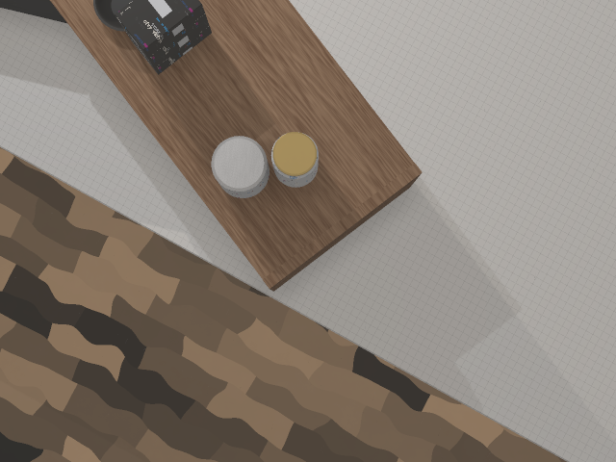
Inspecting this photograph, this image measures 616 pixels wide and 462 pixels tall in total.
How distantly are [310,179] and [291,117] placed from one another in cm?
10.4

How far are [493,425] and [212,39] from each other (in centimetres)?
139.3

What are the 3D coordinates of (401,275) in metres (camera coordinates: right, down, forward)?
(0.147, 0.070, 2.047)

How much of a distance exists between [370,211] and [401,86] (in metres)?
0.321

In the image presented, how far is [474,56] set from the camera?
2.069 metres

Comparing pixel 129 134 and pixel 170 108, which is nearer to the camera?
pixel 170 108

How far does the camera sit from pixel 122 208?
80.85 inches

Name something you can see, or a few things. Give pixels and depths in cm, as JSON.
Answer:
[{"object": "can", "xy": [241, 166], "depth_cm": 171.8}, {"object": "box", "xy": [164, 29], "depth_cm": 166.6}]

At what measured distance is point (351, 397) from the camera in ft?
9.555

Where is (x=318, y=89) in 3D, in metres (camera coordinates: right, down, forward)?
(0.014, -0.200, 1.835)

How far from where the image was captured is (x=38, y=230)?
115.57 inches

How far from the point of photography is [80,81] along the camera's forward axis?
2.066m

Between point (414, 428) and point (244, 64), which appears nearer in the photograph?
point (244, 64)

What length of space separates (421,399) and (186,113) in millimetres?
1280

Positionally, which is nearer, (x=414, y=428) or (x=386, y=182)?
(x=386, y=182)

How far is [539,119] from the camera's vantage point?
6.766 feet

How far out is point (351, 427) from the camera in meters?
2.908

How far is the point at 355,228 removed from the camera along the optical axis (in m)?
2.028
